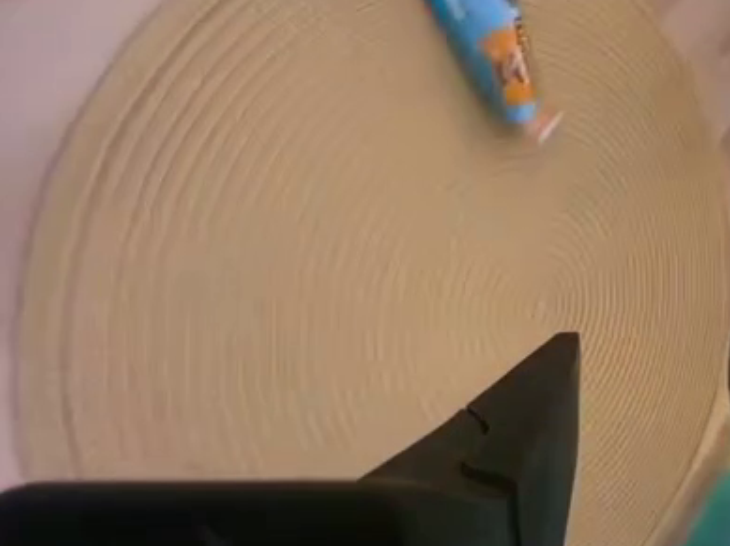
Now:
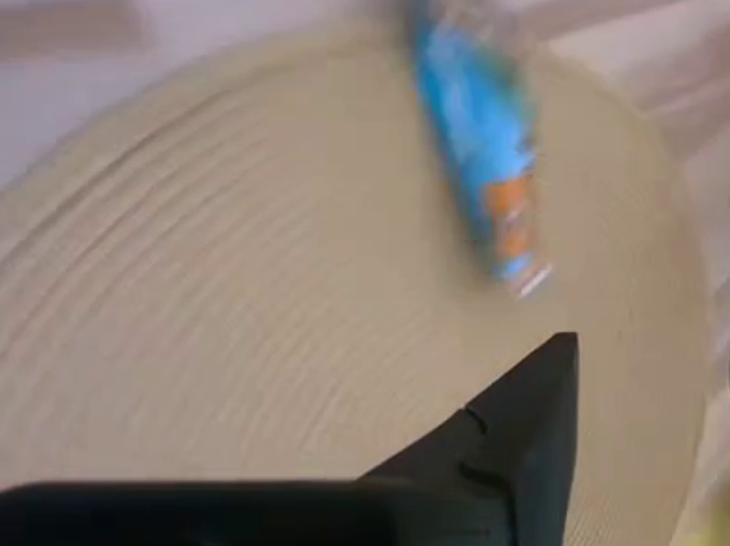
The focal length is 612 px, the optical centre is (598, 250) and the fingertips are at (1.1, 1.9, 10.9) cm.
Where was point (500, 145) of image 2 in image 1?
[488, 0]
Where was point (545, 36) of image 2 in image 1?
out of view
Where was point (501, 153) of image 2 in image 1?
[491, 7]
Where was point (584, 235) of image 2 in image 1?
[584, 85]
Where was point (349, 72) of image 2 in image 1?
out of view
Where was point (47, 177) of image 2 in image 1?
[119, 82]
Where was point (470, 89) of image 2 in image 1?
out of view
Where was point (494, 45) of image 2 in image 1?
out of view
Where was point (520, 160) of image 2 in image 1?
[510, 11]
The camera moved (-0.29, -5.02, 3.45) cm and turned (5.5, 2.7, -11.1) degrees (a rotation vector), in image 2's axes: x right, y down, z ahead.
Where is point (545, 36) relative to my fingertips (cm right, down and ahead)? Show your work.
Match in image 1: out of view, so can't triangulate
Depth ≈ 26.7 cm
Right of the camera = (x - centre x) × depth / focal length = (545 - 598) × 26.7 / 612 = -2.3 cm
Down from the camera = (y - centre y) × depth / focal length = (36 - 250) × 26.7 / 612 = -9.3 cm
From the fingertips = (right, down, depth) - fingertips = (-2.3, -9.3, 26.7) - (1.1, 1.9, 10.9) = (-3.4, -11.2, 15.8) cm
Would the fingertips close on that exact spot? no
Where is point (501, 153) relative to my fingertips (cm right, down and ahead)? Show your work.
Match in image 1: (491, 7)
Lens distortion: small
With the camera's turn undone = (491, 7) rotated by (-5.5, -2.7, 11.1) degrees = (507, 53)
Parallax in y = 53 - 153 = -100 px
Pixels from centre = 53 - 250 = -197 px
Depth = (focal length × move down - pixels from centre × move ahead) / parallax = (612 × (-5.02) - (-197) × 3.45) / (-100) = (-3072.24 - (-679.65)) / (-100) = -2392.59 / (-100) = 23.9 cm
Right of the camera = (x - centre x) × depth / focal length = (501 - 598) × 23.9 / 612 = -3.8 cm
Down from the camera = (y - centre y) × depth / focal length = (153 - 250) × 23.9 / 612 = -3.8 cm
From the fingertips = (right, down, depth) - fingertips = (-3.8, -3.8, 23.9) - (1.1, 1.9, 10.9) = (-4.9, -5.7, 13.0) cm
Would the fingertips close on that exact spot? no
